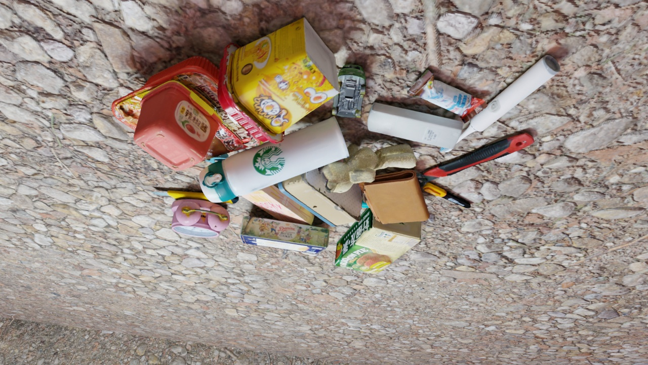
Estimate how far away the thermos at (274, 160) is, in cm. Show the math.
Edge pixels: (201, 189), (342, 136)
Real size across the view ≈ 23.0 cm
Size in pixels = √((342 - 201)² + (189 - 136)²) = 151 px
Focal length ≈ 460 px
Depth = focal length × real size / size in pixels = 460 × 23.0 / 151 = 70.1 cm
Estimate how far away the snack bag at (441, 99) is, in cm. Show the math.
Edge pixels: (416, 80), (475, 114)
Real size across the view ≈ 9.3 cm
Size in pixels = √((475 - 416)² + (114 - 80)²) = 68 px
Depth = focal length × real size / size in pixels = 460 × 9.3 / 68 = 62.9 cm
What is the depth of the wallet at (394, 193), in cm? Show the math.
Edge pixels: (369, 208), (422, 191)
Real size across the view ≈ 10.2 cm
Size in pixels = √((422 - 369)² + (208 - 191)²) = 56 px
Depth = focal length × real size / size in pixels = 460 × 10.2 / 56 = 83.8 cm
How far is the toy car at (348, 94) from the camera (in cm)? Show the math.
Edge pixels: (355, 64), (345, 117)
Real size across the view ≈ 7.4 cm
Size in pixels = √((355 - 345)² + (117 - 64)²) = 54 px
Depth = focal length × real size / size in pixels = 460 × 7.4 / 54 = 63.0 cm
